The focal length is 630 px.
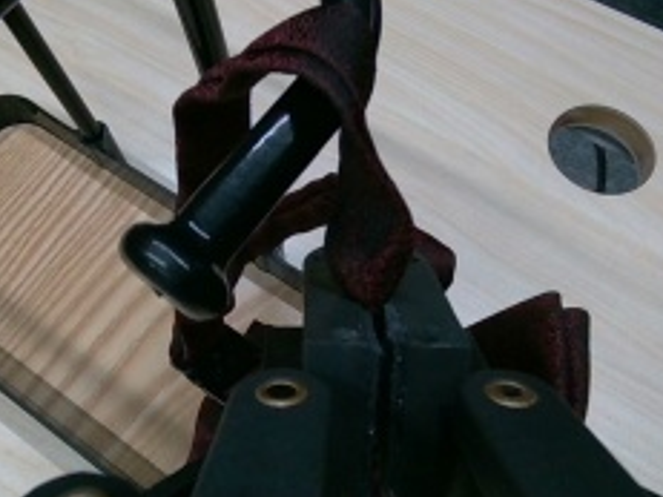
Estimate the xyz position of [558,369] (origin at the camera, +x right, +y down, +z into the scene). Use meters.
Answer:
(0.032, 0.017, 0.089)

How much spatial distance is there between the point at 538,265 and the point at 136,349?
17.3cm

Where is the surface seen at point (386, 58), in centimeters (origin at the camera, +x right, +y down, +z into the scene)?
(2.7, -9.6, 31.9)

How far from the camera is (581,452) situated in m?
0.062

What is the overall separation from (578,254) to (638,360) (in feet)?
0.164

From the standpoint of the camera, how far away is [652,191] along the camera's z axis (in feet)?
0.946

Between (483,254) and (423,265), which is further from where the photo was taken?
(483,254)

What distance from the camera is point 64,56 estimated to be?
31.8 centimetres

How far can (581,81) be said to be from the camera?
314 mm

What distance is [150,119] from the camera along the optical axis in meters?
0.303

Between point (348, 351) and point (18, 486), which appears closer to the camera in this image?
point (348, 351)

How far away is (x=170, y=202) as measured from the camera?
0.261 m

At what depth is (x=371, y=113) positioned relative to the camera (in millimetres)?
305

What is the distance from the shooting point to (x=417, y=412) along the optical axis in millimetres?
79

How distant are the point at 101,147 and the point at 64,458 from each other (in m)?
0.128

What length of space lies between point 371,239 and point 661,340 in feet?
0.716

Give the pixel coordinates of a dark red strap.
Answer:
(351, 145)

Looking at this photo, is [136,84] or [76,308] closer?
[76,308]
